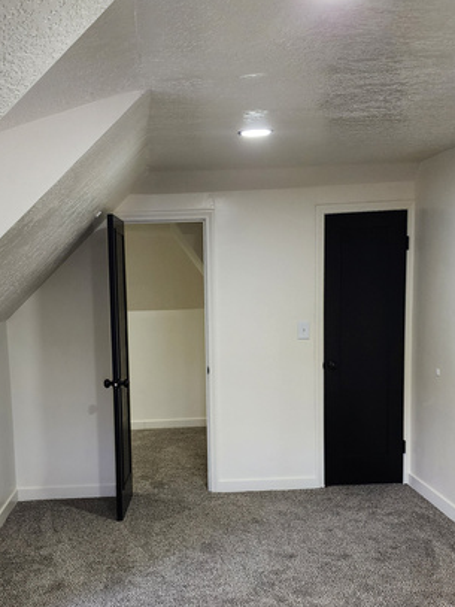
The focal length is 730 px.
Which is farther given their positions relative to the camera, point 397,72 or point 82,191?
point 82,191

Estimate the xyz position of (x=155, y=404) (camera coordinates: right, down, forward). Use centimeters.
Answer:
(-73, 103, 736)

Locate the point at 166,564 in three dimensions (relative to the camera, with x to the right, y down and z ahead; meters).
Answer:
(-0.32, 1.37, 3.72)

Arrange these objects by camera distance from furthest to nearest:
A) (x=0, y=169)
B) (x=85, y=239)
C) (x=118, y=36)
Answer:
(x=85, y=239)
(x=0, y=169)
(x=118, y=36)

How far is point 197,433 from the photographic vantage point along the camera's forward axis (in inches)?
279

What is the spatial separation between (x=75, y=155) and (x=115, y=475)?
8.72ft

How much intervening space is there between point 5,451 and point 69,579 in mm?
1337

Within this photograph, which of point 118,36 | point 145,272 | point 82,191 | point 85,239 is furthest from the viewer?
point 145,272

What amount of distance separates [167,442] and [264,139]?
12.0 ft

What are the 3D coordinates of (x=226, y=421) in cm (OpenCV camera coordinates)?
(-1, 82, 507)

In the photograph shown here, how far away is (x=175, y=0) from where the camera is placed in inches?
73.7

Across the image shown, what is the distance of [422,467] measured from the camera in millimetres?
4932

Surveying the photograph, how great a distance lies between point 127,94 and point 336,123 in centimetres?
121

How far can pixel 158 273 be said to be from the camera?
7201mm

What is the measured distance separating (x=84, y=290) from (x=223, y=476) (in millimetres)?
1618

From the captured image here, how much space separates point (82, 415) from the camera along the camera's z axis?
5008mm

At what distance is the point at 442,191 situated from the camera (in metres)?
4.64

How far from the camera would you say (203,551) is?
3.91 meters

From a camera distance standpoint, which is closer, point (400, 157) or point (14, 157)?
point (14, 157)

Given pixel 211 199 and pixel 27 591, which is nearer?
pixel 27 591

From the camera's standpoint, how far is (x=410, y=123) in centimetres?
365

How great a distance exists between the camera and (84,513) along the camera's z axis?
4.61 m

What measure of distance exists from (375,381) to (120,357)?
5.97ft
